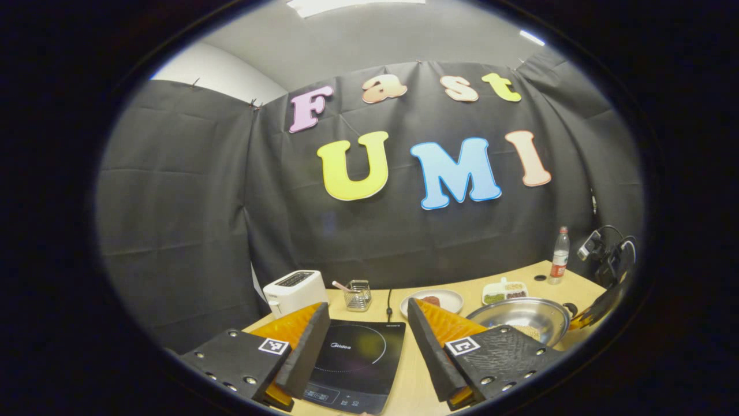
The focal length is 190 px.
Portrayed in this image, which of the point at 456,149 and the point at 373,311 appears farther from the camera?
the point at 456,149

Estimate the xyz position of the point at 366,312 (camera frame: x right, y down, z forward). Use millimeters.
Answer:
(-8, 418, 581)

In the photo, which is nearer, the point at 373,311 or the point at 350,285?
the point at 373,311

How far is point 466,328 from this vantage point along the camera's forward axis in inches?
3.27

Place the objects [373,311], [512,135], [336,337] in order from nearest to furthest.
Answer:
[336,337] < [373,311] < [512,135]

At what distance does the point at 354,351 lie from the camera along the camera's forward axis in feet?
0.994

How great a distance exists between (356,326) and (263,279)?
762mm

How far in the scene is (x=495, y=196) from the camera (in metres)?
0.695

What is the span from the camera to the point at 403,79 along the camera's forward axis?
0.803 metres

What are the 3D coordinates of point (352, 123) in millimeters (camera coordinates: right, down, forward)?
(-85, -511, 847)

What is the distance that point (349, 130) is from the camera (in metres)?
0.848

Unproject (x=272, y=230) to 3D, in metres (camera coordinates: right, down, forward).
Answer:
(-0.521, 0.114, 0.900)

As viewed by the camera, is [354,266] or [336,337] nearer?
[336,337]

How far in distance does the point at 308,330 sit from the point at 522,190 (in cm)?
97.3

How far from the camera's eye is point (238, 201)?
864 millimetres

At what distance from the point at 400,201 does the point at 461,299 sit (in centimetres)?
51.1

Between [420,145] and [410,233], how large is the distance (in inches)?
17.76

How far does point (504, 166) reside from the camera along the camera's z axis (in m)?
0.677

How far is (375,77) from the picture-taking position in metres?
0.848

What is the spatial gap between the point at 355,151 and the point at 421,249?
59.8 centimetres

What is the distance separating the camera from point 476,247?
71.1cm

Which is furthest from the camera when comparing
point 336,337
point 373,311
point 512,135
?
point 512,135

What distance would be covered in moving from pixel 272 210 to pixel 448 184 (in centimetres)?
89.1
